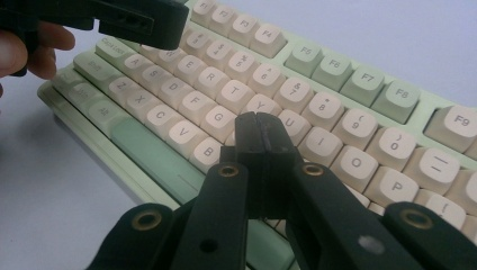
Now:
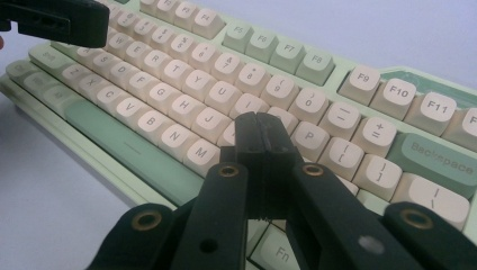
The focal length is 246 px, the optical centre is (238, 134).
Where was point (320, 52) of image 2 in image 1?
[406, 85]
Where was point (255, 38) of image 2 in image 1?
[327, 63]
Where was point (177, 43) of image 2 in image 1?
[235, 61]
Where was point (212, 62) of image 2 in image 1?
[275, 86]
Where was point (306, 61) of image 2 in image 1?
[389, 94]
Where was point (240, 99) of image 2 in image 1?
[311, 134]
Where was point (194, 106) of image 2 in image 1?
hidden
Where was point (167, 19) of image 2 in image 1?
[221, 32]
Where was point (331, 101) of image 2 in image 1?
[418, 144]
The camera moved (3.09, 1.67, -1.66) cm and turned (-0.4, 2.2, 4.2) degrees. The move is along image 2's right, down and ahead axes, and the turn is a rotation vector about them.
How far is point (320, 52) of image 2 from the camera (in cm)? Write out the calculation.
Same point in image 1: (406, 85)
Lens distortion: small
Corrected for the turn = (406, 85) rotated by (0.4, -2.2, -4.2) degrees = (389, 73)
Shift in x = 389 - 320 = 69 px
Pixels from centre = 389 - 238 = 151 px
Depth = (focal length * move right - pixels from centre * move ahead) / shift = (246 * 3.09 - 151 * (-1.66)) / 69 = (760.14 - (-250.66)) / 69 = 1010.8 / 69 = 14.6 cm
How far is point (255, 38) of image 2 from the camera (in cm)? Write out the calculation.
Same point in image 1: (327, 63)
Lens distortion: small
Corrected for the turn = (327, 63) rotated by (0.4, -2.2, -4.2) degrees = (311, 56)
Shift in x = 311 - 255 = 56 px
Pixels from centre = 311 - 238 = 73 px
Depth = (focal length * move right - pixels from centre * move ahead) / shift = (246 * 3.09 - 73 * (-1.66)) / 56 = (760.14 - (-121.18)) / 56 = 881.32 / 56 = 15.7 cm
